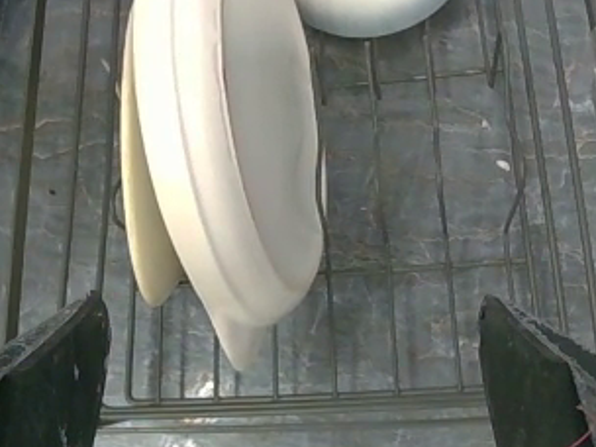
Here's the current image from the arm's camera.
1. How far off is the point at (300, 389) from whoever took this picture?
40.2 centimetres
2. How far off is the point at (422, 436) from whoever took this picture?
38.6 centimetres
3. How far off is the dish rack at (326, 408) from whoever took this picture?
39.4 centimetres
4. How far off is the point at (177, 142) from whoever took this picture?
25.7 centimetres
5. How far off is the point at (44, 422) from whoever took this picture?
11.2 centimetres
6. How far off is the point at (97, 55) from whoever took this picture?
48.6 centimetres
